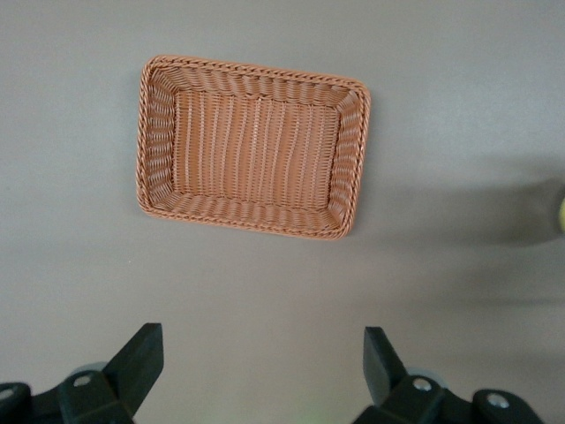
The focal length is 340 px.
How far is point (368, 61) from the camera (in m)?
0.551
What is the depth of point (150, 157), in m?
0.543
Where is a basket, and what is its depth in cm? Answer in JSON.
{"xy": [248, 146], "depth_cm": 57.6}
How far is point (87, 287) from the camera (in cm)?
63.2
